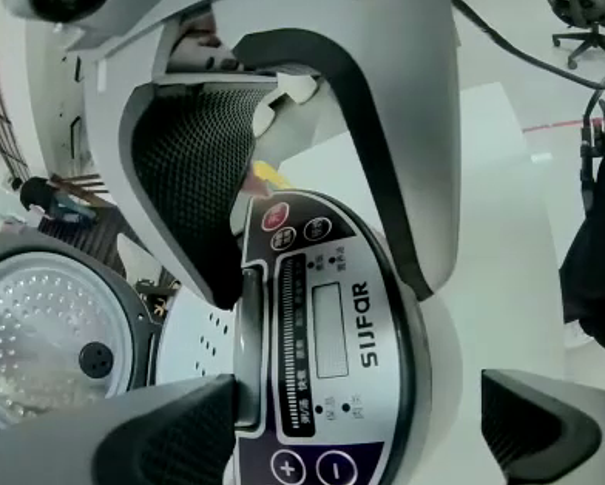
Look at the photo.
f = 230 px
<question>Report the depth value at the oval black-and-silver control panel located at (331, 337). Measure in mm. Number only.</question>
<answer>88</answer>
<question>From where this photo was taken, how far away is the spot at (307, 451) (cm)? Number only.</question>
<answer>6.9</answer>
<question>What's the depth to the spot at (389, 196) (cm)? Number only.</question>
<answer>6.8</answer>
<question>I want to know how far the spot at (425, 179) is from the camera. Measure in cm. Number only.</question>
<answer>6.2</answer>
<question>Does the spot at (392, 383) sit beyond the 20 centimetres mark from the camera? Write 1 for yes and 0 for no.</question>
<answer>0</answer>
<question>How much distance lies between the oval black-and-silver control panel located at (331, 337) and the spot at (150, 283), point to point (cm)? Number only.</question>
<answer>117.9</answer>
